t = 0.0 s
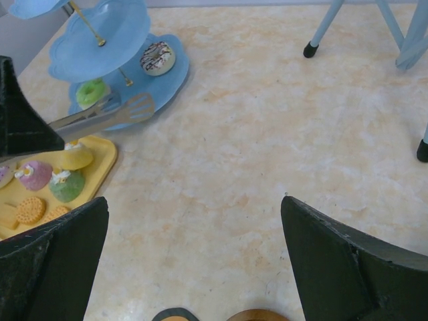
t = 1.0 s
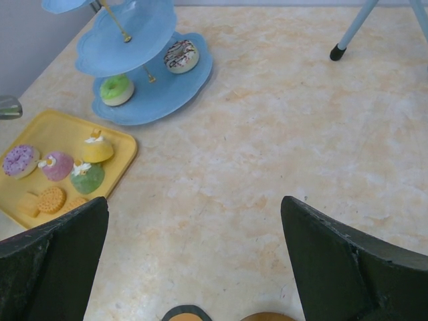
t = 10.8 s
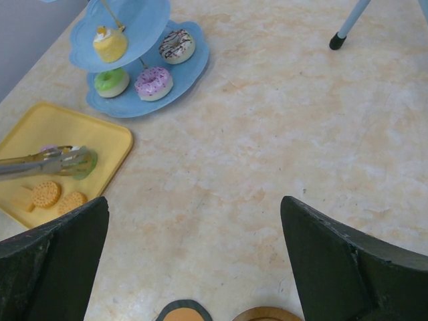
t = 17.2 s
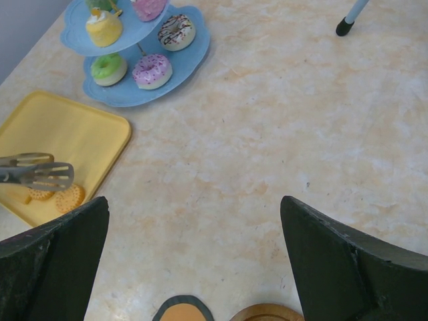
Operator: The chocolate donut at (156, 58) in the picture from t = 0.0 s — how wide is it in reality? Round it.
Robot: The width of the chocolate donut at (156, 58) in the picture from t = 0.0 s is 7 centimeters.
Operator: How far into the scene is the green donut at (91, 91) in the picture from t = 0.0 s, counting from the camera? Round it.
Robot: Looking through the camera, the green donut at (91, 91) in the picture from t = 0.0 s is about 56 centimeters away.
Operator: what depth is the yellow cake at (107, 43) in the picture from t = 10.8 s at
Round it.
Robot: From where the picture was taken, the yellow cake at (107, 43) in the picture from t = 10.8 s is about 45 centimeters away.
